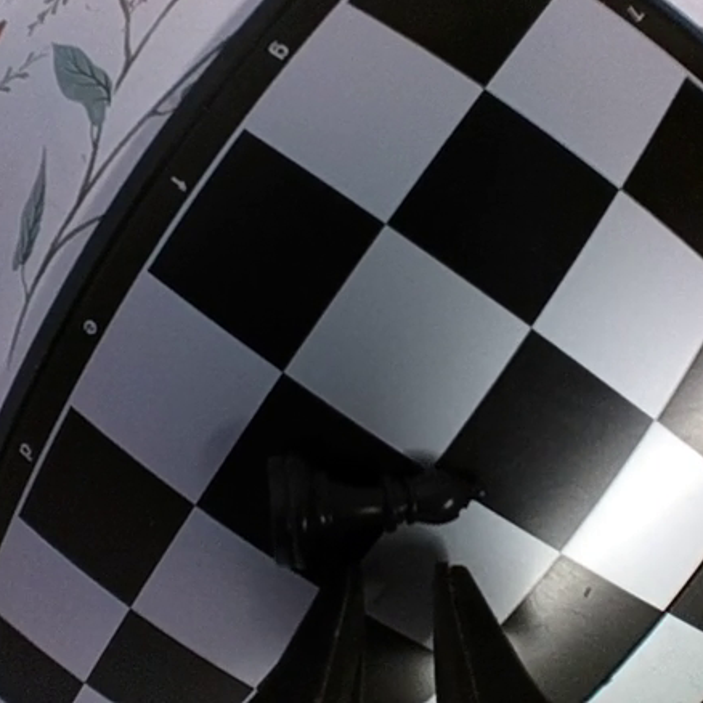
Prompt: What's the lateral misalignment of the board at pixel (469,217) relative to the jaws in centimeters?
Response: right by 1.2 cm

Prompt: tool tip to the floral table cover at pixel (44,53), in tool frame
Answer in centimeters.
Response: left by 9.0 cm, up by 9.9 cm, forward by 6.3 cm

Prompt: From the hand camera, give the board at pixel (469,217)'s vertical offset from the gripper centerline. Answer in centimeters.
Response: up by 6.1 cm

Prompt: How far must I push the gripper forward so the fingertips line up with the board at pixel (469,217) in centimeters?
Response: about 3.0 cm

